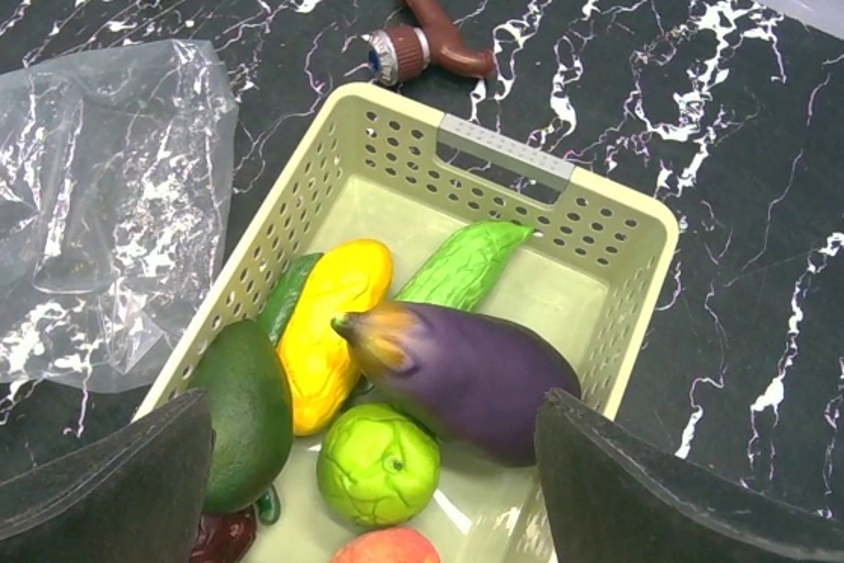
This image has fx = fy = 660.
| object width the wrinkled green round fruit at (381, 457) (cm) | 6.2 |
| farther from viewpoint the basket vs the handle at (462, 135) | basket |
